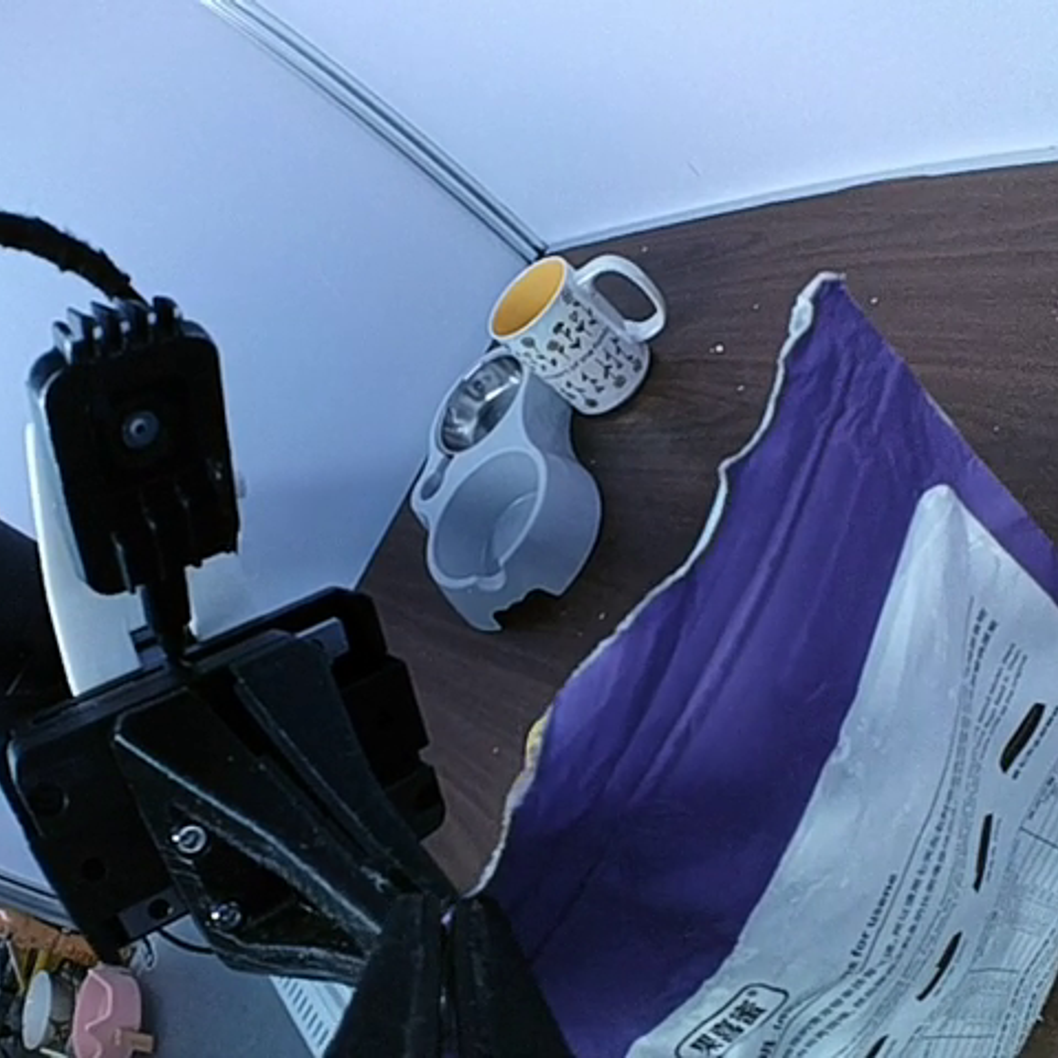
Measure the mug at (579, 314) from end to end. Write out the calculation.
Real span ≈ 13.4 cm
Edge pixels: (528, 270), (646, 372)
Span in pixels = √((646 − 528)² + (372 − 270)²) = 156 px
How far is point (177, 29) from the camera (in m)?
0.70
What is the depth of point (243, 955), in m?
0.14
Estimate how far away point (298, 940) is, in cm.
12.7
